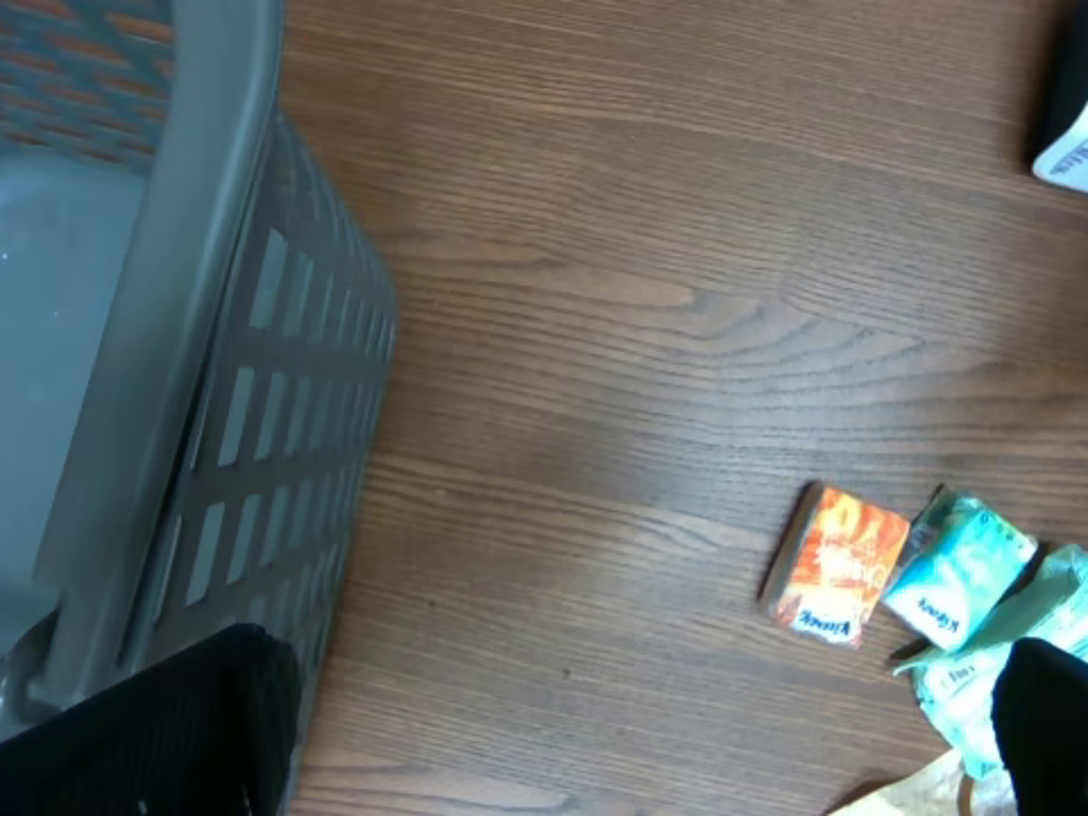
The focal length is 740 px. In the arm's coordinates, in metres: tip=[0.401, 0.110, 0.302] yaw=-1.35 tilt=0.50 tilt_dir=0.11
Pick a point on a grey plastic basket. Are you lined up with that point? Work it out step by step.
Grey plastic basket: at (153, 286)
Going straight down, the gripper lands at: (600, 495)
Error right in the picture ≈ -0.075 m
Error up in the picture ≈ 0.054 m
Picture right, in the arm's axes = (cos(yaw), sin(yaw)) = (cos(-1.35), sin(-1.35)) = (0.219, -0.976)
Picture up, in the arm's axes = (-sin(yaw), cos(yaw)) = (0.976, 0.219)
Move = error right × picture right + error up × picture up = -0.075 × (0.219, -0.976) + 0.054 × (0.976, 0.219) = (0.036, 0.085) m
Goal = tip + move = (0.401, 0.110) + (0.036, 0.085) = (0.437, 0.195) m
Length of the move = √(0.036² + 0.085²) = 0.092 m
Lined up (within 0.02 m)? 0.092 ≥ 0.02, so no
